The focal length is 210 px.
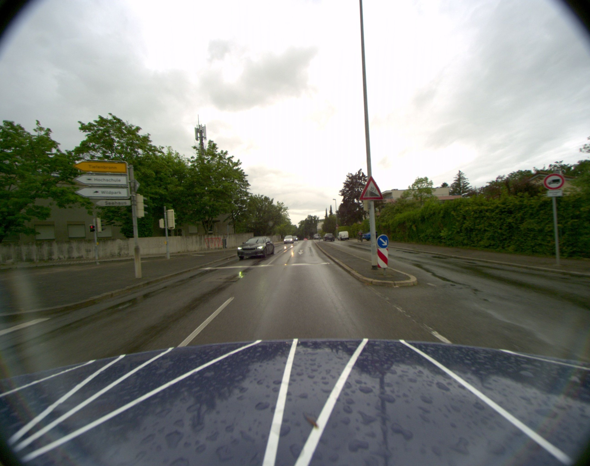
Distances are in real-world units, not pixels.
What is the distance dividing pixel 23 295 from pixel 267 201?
51587mm

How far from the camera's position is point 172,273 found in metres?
9.28

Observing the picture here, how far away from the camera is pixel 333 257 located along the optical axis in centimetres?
1264

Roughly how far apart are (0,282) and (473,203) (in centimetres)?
2373

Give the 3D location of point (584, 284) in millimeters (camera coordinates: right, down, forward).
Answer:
(8157, 1401, 5859)

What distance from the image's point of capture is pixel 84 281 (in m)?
7.81

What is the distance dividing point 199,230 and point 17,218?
18.4 m

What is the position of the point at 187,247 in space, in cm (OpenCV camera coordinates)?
(-1233, 140, 2360)

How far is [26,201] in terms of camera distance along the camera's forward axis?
592 inches

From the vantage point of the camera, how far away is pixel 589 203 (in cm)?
835

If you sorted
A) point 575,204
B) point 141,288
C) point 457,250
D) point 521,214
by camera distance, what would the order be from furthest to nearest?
point 457,250
point 521,214
point 575,204
point 141,288

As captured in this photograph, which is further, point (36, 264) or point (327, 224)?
point (327, 224)

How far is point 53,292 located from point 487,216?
1931cm

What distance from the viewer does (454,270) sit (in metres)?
14.5

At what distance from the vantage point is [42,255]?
15.8 metres

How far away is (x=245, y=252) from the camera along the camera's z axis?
13673mm

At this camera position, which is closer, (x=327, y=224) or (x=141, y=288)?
(x=141, y=288)

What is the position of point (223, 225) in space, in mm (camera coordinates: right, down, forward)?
(-12465, -1754, 35508)

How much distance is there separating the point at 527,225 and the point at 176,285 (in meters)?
15.8

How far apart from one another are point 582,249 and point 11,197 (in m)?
35.4

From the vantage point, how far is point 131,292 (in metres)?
6.38

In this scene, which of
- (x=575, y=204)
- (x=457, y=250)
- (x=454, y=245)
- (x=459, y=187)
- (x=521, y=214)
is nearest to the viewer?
(x=575, y=204)
